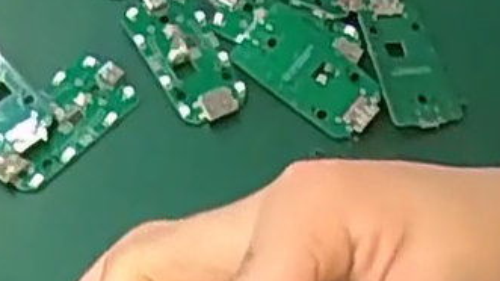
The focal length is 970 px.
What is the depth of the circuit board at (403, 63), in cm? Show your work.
Opposite edges: (392, 14), (431, 130)
Real span ≈ 5.1 cm
Span in pixels = √((431 − 392)² + (130 − 14)²) = 122 px
Depth = focal length × real span / span in pixels = 970 × 5.1 / 122 = 40.5 cm
